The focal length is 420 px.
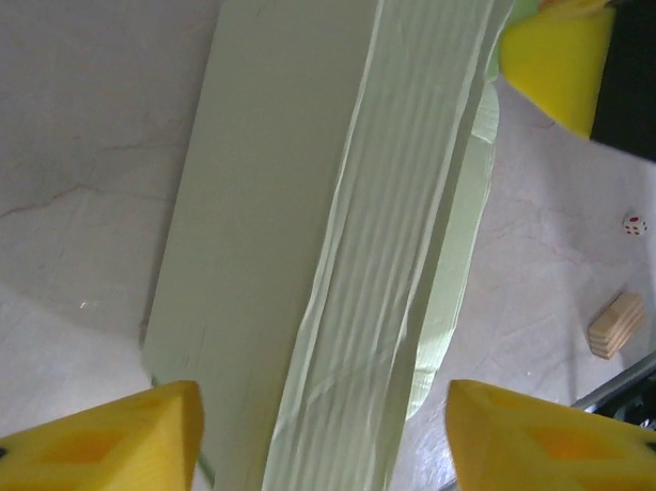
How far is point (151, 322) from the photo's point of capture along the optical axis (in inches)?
6.57

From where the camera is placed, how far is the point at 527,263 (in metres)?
0.299

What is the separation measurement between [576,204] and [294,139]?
294 mm

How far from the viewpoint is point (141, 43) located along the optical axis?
0.516 feet

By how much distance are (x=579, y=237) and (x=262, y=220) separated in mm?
307

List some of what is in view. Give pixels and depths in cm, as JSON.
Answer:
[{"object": "die", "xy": [633, 225], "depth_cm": 35.6}]

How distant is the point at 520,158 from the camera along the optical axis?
27.9cm

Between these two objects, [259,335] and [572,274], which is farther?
[572,274]

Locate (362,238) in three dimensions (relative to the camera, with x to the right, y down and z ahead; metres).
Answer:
(0.007, -0.001, 0.091)

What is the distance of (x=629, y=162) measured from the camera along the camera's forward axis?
0.350 meters

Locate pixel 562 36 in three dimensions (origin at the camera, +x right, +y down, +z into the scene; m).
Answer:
(0.062, -0.055, 0.111)

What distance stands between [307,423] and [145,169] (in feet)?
0.400

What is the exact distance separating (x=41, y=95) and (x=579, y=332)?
1.289ft

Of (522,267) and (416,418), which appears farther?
(522,267)

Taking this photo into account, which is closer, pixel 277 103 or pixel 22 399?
pixel 277 103

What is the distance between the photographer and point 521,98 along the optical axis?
10.67 inches

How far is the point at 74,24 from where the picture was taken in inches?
5.74

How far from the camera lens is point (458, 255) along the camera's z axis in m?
0.261
